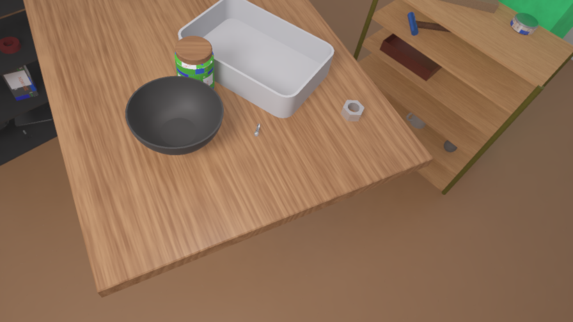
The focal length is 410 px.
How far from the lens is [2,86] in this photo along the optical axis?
157.8 cm

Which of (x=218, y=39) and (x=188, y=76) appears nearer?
(x=188, y=76)

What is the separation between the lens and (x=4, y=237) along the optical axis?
146.2 centimetres

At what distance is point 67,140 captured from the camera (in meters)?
0.703

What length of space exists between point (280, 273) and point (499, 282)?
0.878 metres

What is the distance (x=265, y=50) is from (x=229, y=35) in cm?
8.9

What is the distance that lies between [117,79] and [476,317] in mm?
1479

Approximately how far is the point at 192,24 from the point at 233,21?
131 mm

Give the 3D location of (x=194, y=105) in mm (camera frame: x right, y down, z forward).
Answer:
(-172, -104, 760)

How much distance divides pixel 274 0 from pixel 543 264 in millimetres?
1538

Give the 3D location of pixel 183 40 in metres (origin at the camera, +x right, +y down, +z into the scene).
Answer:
(-0.186, -0.218, 0.733)

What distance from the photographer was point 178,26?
35.58 inches

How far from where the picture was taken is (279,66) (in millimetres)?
872

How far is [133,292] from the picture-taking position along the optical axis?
1415 millimetres

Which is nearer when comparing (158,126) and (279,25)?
(158,126)

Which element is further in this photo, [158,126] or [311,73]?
[311,73]

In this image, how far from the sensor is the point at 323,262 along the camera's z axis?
156.8 cm

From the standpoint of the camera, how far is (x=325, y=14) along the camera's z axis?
96.25 inches

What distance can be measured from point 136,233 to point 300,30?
1.717 ft

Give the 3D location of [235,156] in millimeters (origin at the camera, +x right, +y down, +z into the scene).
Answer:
(-92, -7, 730)

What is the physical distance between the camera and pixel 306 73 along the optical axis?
34.26 inches
